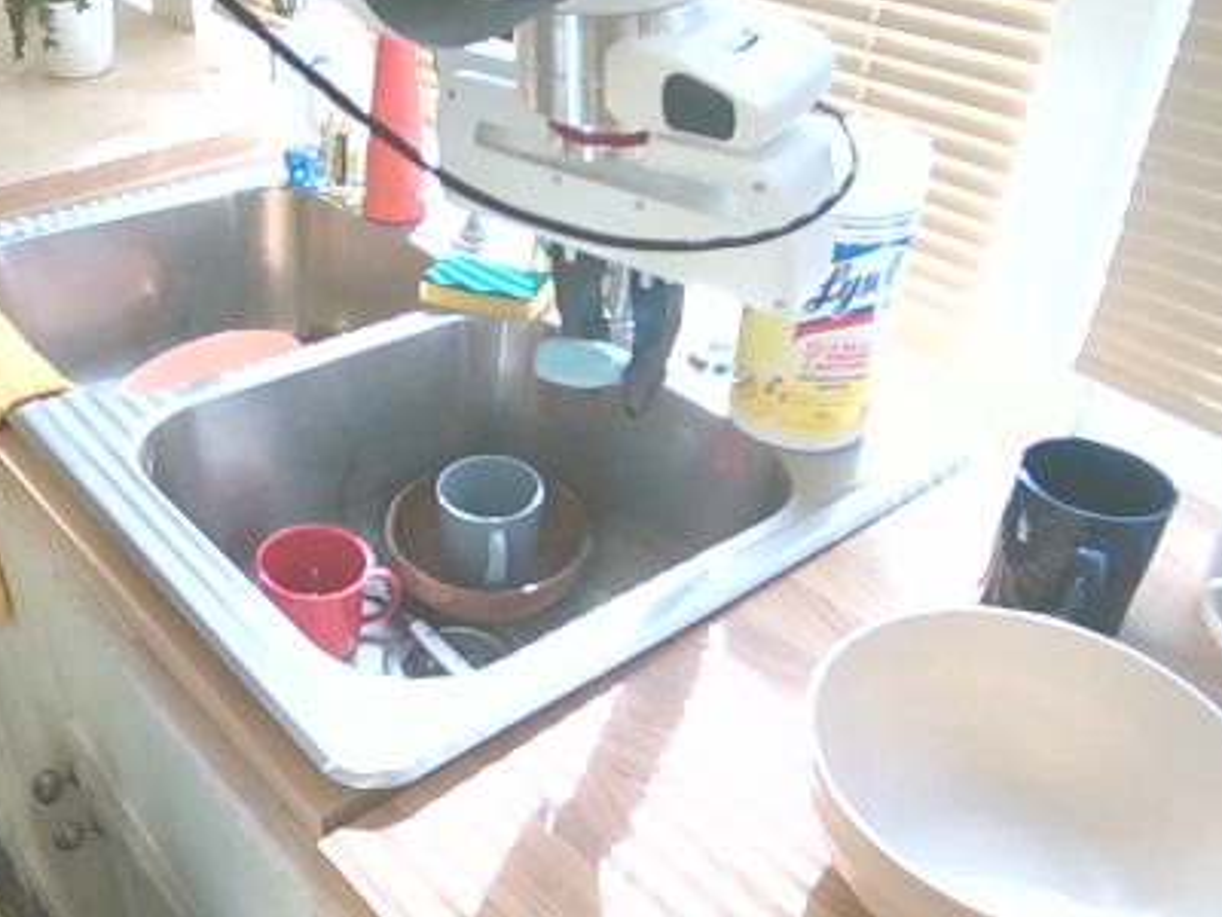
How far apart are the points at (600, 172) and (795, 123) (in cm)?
9.1
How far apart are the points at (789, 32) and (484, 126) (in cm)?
15.0
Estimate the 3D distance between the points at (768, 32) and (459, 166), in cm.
17.0
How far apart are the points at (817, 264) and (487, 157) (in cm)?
16.6
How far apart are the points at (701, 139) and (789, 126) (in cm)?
3.4
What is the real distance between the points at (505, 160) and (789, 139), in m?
0.145
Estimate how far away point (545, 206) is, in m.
0.560
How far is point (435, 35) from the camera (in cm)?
40.6
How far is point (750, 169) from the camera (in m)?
0.466
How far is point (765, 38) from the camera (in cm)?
45.8
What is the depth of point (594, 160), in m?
0.528
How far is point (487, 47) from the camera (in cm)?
54.5
